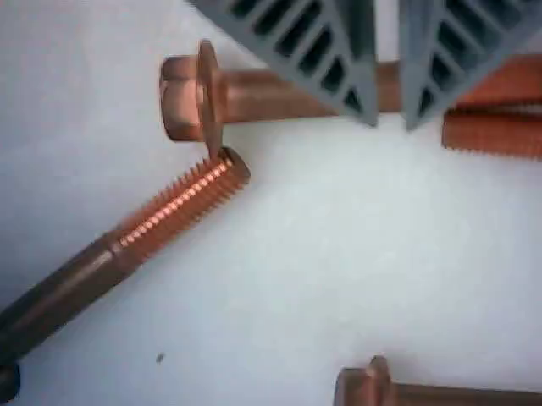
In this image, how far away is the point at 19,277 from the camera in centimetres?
15.9

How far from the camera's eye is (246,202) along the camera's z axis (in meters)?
0.17

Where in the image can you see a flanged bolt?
(255,92)

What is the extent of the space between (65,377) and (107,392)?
0.02 meters

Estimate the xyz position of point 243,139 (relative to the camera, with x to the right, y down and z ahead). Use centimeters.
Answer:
(-0.8, -2.6, 17.2)

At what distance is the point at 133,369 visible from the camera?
0.499ft

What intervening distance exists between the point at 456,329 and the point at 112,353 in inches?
5.43

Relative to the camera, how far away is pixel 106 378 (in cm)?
15.1

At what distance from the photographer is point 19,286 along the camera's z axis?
15.8 cm

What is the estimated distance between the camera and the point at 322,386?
151mm

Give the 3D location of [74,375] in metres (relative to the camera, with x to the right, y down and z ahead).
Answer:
(-0.073, 0.070, 0.152)

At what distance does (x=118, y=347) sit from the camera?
154 millimetres

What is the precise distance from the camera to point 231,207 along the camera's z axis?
0.17 m
